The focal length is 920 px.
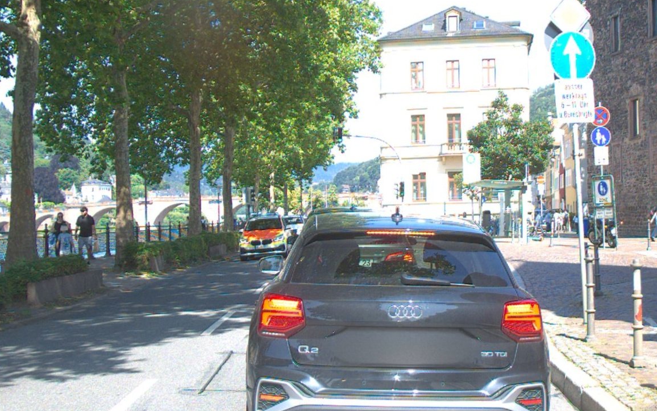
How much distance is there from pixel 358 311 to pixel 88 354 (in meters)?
6.64

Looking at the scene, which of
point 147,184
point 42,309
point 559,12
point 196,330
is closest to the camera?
point 559,12

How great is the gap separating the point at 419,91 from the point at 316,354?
64945mm

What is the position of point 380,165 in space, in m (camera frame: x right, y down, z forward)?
(3.96, -2.91, 69.50)

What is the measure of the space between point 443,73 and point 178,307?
181 feet

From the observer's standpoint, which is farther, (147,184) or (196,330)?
(147,184)

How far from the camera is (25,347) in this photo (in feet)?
38.3

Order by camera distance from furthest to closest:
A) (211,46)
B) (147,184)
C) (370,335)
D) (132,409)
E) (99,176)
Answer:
(147,184)
(99,176)
(211,46)
(132,409)
(370,335)

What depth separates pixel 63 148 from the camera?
134 ft

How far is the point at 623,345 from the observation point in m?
8.97

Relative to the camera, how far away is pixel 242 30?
1199 inches

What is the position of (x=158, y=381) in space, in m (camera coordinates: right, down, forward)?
(-1.55, 1.53, 8.44)

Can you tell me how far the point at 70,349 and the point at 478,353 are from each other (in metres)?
7.32

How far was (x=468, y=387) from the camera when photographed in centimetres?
487

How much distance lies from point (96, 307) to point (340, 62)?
2316 centimetres

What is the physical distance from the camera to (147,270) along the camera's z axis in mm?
26607

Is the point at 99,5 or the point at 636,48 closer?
the point at 99,5

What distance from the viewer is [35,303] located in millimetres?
16946

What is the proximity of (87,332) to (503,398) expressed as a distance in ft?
29.9

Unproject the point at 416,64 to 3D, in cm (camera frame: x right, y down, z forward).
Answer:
(665, -1014, 6915)

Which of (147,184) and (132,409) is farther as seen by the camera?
(147,184)

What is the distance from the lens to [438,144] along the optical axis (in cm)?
6861

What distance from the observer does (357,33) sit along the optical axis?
39780 millimetres
